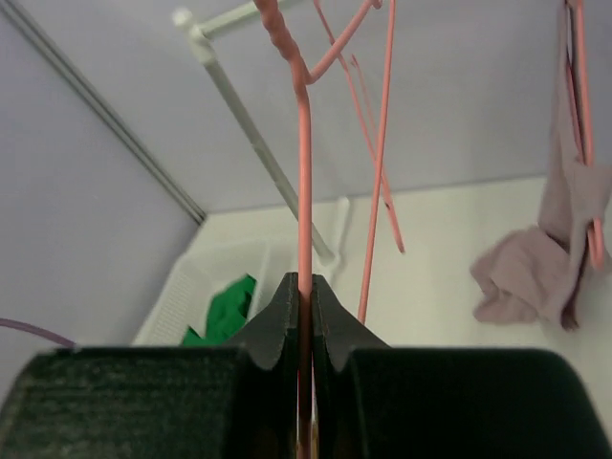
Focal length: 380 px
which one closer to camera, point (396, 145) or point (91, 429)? Point (91, 429).
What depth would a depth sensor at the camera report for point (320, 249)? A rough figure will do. 75 cm.
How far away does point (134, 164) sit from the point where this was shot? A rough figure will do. 100 cm.
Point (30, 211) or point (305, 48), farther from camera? Point (30, 211).
